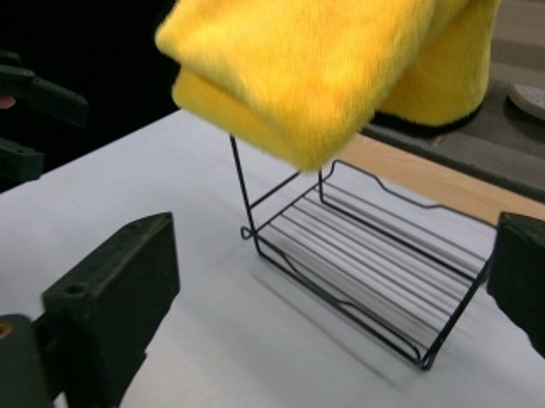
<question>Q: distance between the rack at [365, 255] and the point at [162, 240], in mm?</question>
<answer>approx. 320 mm</answer>
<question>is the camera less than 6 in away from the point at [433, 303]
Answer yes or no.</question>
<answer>no</answer>
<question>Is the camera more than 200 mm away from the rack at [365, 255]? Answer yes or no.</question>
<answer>yes</answer>
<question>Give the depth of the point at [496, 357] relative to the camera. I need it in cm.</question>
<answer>approx. 28.3 cm</answer>
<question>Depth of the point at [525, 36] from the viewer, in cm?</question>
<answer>approx. 113.0 cm</answer>
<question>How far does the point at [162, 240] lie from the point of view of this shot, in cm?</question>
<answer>approx. 8.5 cm</answer>
